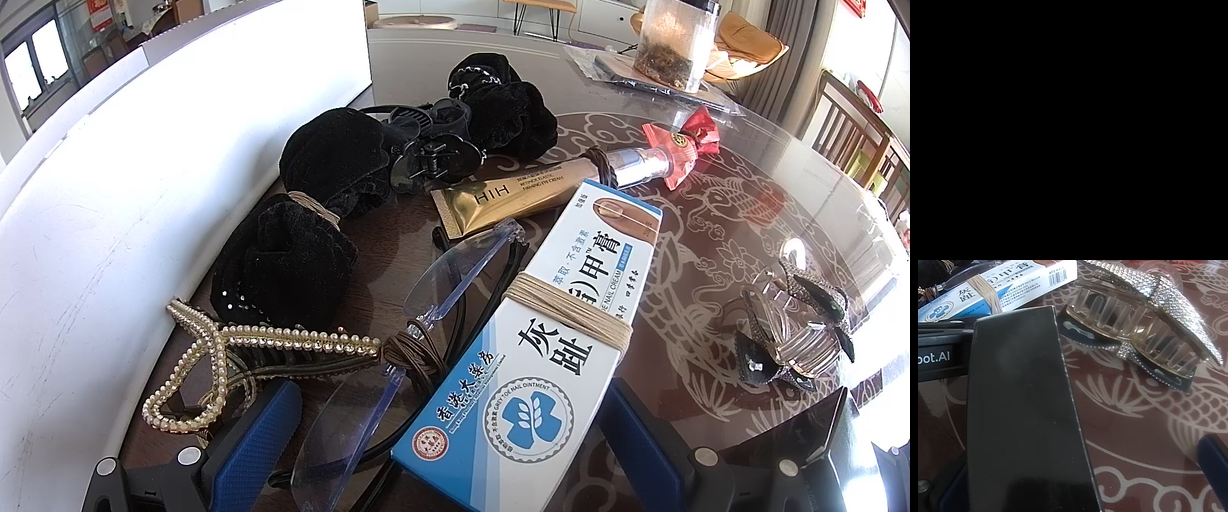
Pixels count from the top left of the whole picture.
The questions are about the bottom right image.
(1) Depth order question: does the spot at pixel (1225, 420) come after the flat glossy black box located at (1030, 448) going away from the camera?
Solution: Yes.
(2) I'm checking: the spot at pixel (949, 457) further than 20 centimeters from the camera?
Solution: No.
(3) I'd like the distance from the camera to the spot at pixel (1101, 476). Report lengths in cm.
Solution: Approximately 11.0 centimeters.
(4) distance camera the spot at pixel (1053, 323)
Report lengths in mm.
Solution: Approximately 105 millimeters.
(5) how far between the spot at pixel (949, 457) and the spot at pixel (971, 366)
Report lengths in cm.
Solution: Approximately 6.3 centimeters.
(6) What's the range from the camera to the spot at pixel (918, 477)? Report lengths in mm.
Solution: Approximately 114 millimeters.
